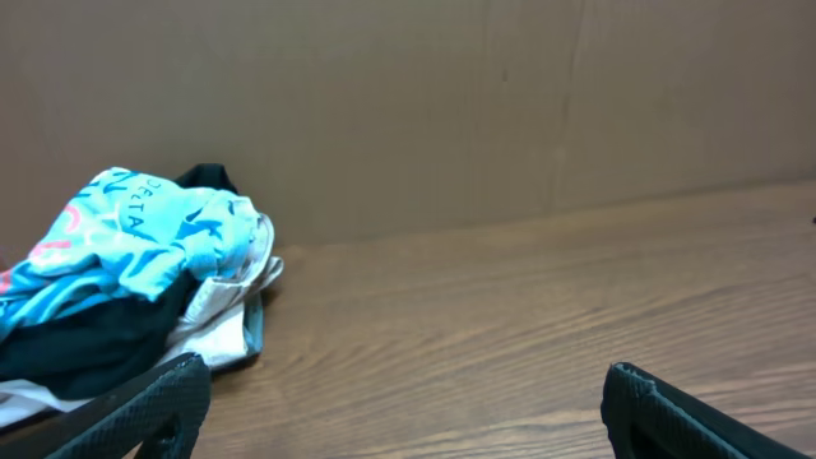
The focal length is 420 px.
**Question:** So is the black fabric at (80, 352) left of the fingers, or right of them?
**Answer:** left

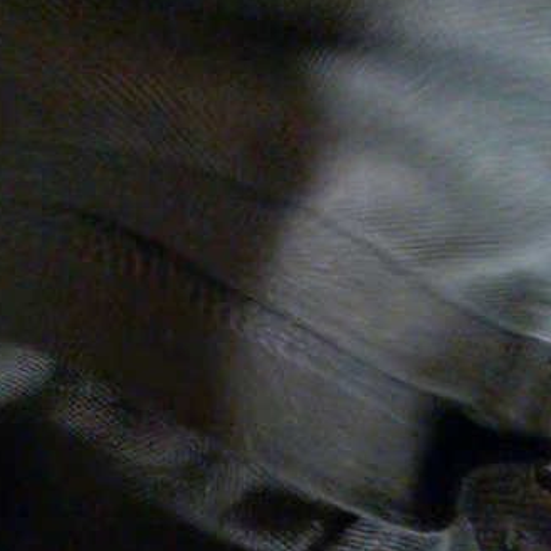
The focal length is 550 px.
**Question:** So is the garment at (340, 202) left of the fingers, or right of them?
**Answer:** right

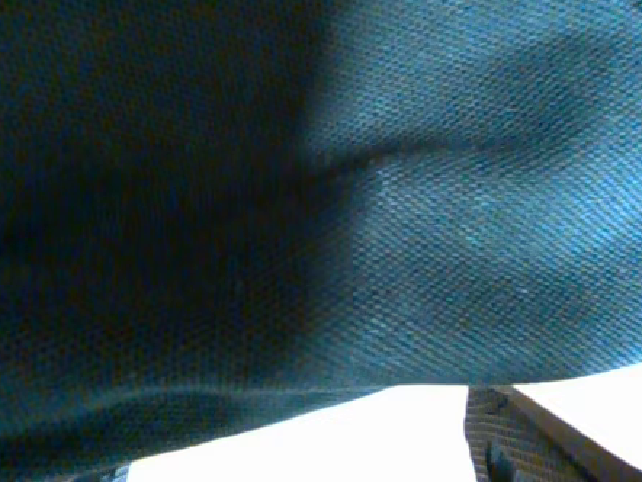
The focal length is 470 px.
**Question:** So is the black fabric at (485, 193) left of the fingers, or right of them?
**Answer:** right

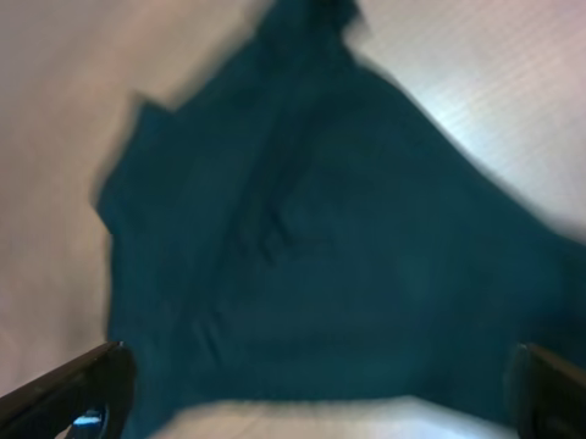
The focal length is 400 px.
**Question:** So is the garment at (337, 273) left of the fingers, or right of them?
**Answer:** right

